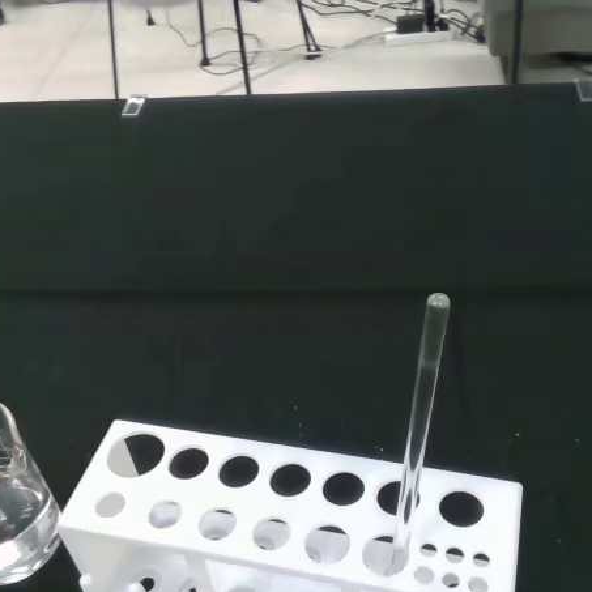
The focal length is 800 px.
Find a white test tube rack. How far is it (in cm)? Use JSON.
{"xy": [225, 556], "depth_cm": 38.4}
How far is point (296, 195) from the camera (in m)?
0.756
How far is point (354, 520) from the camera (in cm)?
39.4
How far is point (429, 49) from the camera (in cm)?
259.2
